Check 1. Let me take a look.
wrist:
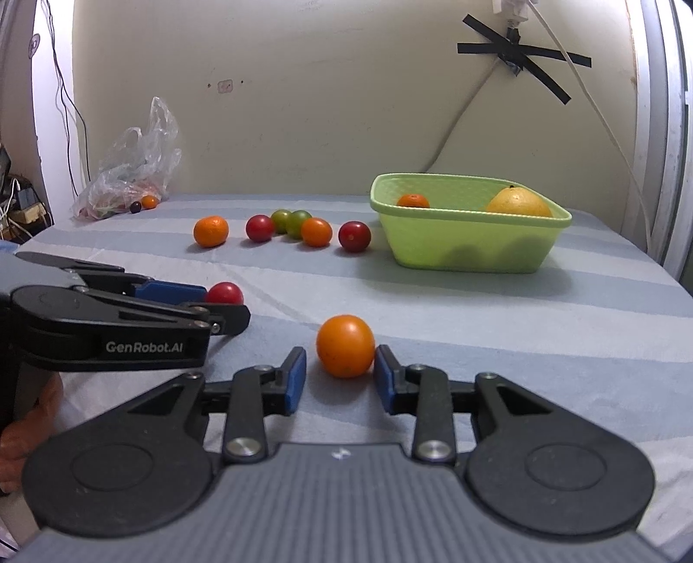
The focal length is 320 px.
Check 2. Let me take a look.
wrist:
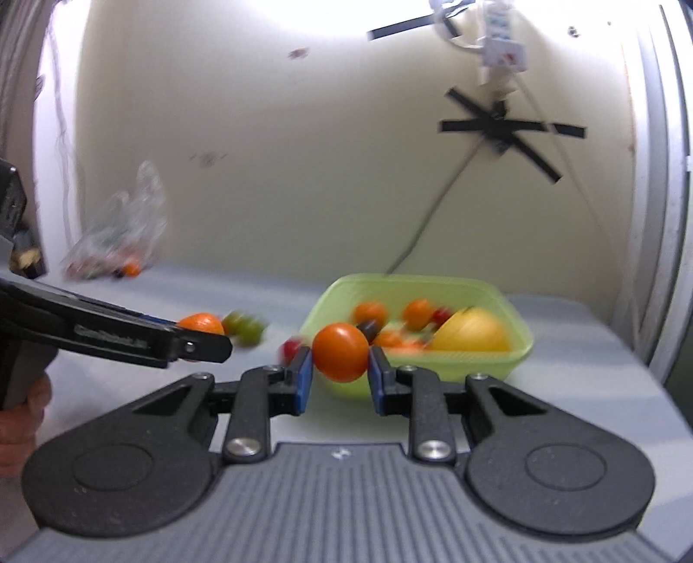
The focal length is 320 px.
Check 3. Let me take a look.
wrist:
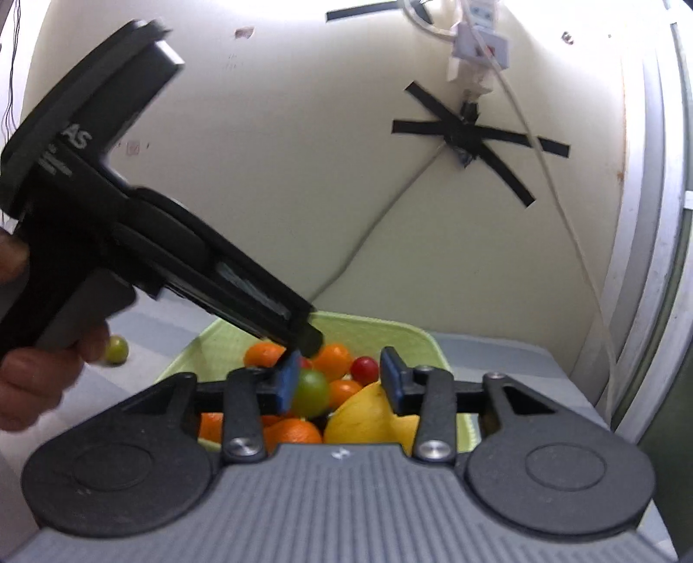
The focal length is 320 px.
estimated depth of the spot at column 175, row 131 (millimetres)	422
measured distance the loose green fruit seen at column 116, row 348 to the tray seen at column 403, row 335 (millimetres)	254
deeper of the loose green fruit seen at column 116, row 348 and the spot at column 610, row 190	spot at column 610, row 190
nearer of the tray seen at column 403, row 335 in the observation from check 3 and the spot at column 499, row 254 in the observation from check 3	tray seen at column 403, row 335 in the observation from check 3
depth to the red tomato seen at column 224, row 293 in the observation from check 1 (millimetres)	206
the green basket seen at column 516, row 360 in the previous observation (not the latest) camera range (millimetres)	193
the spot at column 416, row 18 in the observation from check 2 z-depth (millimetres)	370
